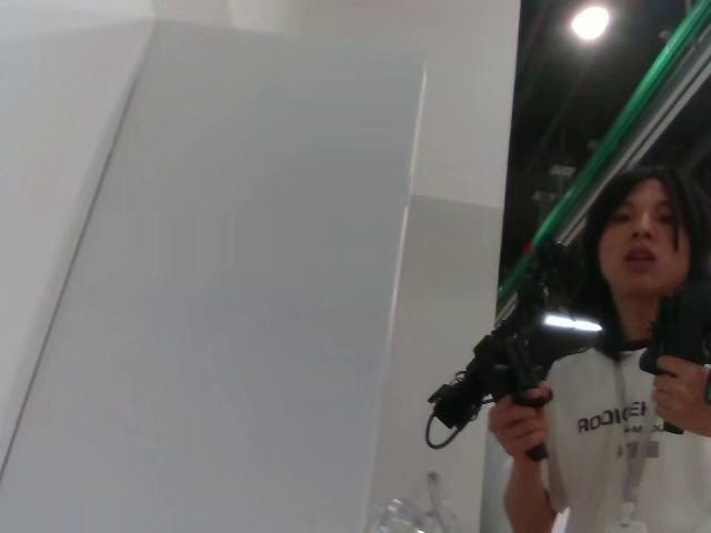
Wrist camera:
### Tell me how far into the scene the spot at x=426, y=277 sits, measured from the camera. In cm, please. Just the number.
191.6

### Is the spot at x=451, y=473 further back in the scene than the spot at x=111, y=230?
Yep.

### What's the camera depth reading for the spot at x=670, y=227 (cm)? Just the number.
106.9

